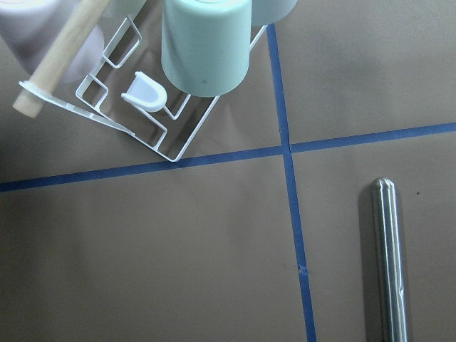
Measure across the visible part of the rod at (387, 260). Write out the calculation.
Physical span ≈ 2.6 cm
Endpoints: (377, 261), (402, 259)
Apparent span = √((402 - 377)² + (261 - 259)²) = 25 px
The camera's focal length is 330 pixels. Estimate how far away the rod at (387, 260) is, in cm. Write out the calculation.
Distance = focal length × physical span / apparent span = 330 × 2.6 / 25 = 34.3 cm
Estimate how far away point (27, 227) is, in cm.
36.9
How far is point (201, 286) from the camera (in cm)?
36.7
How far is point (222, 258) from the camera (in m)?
0.367
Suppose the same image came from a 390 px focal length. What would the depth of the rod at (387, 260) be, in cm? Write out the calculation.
Distance = focal length × physical span / apparent span = 390 × 2.6 / 25 = 40.6 cm
